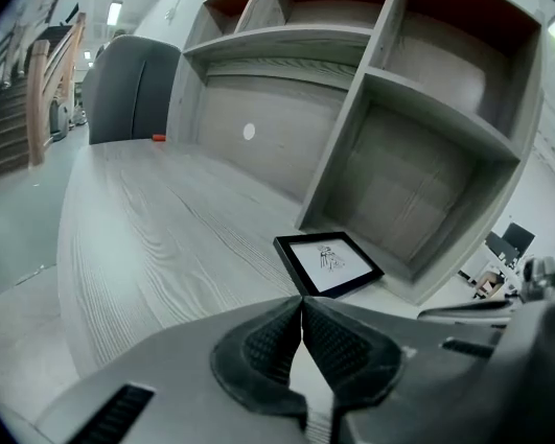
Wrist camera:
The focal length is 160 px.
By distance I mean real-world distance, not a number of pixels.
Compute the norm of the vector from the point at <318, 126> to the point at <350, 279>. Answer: 32.7 cm
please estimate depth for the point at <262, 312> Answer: 7.9 cm
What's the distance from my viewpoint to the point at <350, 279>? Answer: 19.5 cm
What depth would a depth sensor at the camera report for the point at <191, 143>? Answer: 58.4 cm
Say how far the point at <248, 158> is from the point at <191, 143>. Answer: 31.5 cm
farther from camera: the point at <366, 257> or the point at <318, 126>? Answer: the point at <318, 126>
